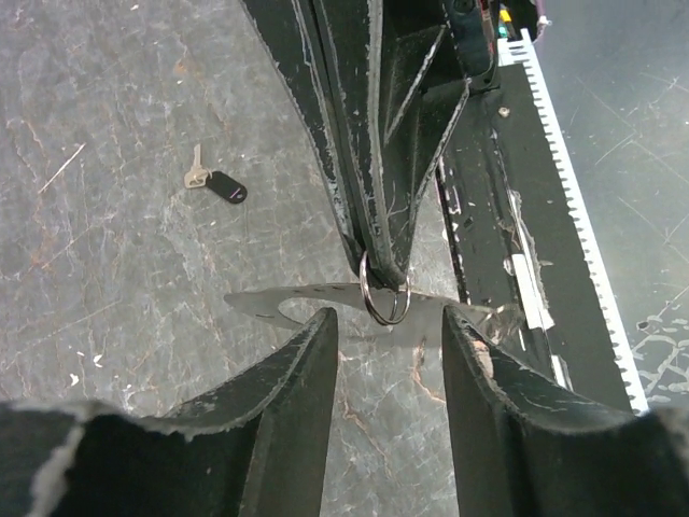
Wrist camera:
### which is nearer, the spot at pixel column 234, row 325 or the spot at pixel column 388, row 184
the spot at pixel column 388, row 184

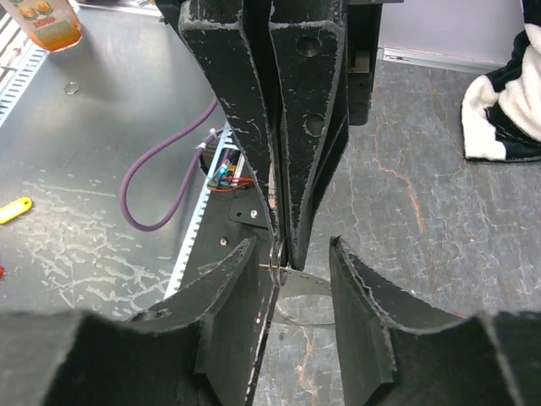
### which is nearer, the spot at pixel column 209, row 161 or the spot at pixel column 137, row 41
the spot at pixel column 209, row 161

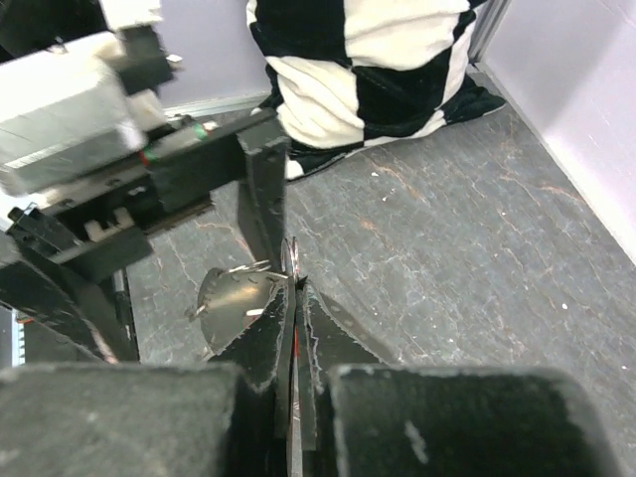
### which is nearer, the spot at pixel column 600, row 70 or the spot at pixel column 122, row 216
the spot at pixel column 122, row 216

